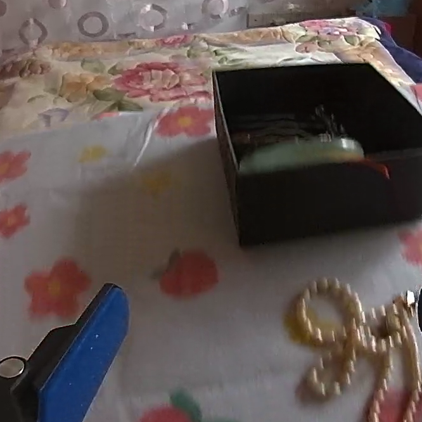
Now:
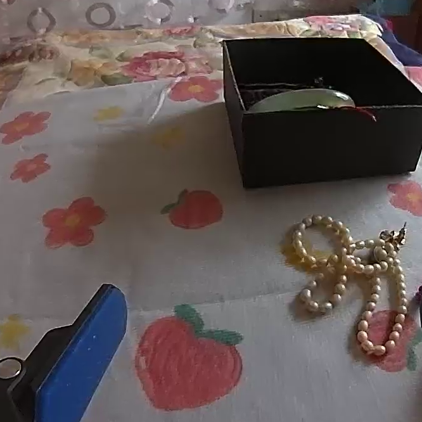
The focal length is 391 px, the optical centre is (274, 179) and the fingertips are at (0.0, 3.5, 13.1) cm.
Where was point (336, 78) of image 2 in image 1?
[338, 106]
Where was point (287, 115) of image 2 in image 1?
[286, 172]
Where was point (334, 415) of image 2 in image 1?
out of view
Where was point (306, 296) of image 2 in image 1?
[312, 377]
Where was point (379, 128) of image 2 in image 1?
[390, 179]
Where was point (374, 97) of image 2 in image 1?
[382, 138]
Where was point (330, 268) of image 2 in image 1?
[337, 342]
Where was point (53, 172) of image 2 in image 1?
[34, 227]
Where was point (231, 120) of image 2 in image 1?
[225, 165]
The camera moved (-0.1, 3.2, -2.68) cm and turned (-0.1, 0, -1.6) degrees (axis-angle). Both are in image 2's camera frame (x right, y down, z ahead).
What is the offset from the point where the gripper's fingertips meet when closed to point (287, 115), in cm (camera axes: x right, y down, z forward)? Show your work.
In image 1: (286, 172)
Lens distortion: small
With the camera's turn undone = (286, 172) rotated by (0.1, 0, 1.6) degrees = (286, 172)
Disparity in y = 172 - 115 = 57 px
Pixels from centre = 172 - 179 = -7 px
Depth = (focal length * move down - pixels from centre * move ahead) / disparity = (391 * 3.2 - (-7) * (-2.68)) / 57 = (1251.2 - 18.76) / 57 = 1232.44 / 57 = 21.6 cm
Right of the camera = (x - centre x) * depth / focal length = (287 - 274) * 21.6 / 391 = 0.7 cm
Down from the camera = (y - centre y) * depth / focal length = (115 - 179) * 21.6 / 391 = -3.5 cm
Offset = (right, down, depth) - fingertips = (0.7, -3.5, 21.6) - (0.0, 3.5, 13.1) = (0.7, -7.0, 8.5) cm
If I closed now, would that point be between the fingertips? no
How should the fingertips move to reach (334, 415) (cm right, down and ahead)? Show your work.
In image 1: out of view, so can't triangulate
Depth by eye: about 14.1 cm
Right of the camera: about 2.5 cm
Down from the camera: about 9.9 cm
Offset = (right, down, depth) - fingertips = (2.5, 9.9, 14.1) - (0.0, 3.5, 13.1) = (2.5, 6.4, 1.0) cm
If I closed now, would that point be between the fingertips? no
